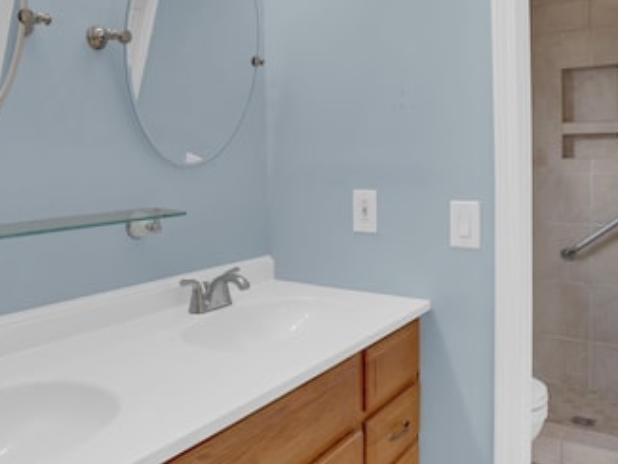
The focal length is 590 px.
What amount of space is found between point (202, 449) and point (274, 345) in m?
0.39

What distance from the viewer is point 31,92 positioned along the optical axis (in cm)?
123

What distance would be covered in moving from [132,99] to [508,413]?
1262 millimetres

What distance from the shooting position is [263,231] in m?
1.93

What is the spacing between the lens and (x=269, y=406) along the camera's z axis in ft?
3.55

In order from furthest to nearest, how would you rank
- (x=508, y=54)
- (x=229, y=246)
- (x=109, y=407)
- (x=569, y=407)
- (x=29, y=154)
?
1. (x=569, y=407)
2. (x=229, y=246)
3. (x=508, y=54)
4. (x=29, y=154)
5. (x=109, y=407)

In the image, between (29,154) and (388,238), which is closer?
(29,154)

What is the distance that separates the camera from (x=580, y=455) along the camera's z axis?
253 cm

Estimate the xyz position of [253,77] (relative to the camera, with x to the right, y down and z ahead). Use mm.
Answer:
(-178, -497, 1826)

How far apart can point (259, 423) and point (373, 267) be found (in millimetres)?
787

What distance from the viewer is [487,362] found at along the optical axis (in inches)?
63.4

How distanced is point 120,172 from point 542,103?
7.92 feet

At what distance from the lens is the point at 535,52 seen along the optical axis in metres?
3.07

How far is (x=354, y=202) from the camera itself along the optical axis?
1767 millimetres

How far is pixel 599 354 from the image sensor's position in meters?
3.15

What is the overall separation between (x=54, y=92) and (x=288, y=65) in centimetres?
79

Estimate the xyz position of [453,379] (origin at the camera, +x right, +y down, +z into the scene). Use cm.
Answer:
(39, 40, 166)

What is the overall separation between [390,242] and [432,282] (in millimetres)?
162

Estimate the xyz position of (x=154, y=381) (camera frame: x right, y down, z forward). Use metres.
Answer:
(-0.28, 0.27, 1.09)

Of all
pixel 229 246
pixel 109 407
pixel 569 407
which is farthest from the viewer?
pixel 569 407

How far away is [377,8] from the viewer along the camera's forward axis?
1660mm

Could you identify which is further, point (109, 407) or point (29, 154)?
point (29, 154)

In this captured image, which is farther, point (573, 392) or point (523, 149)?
point (573, 392)
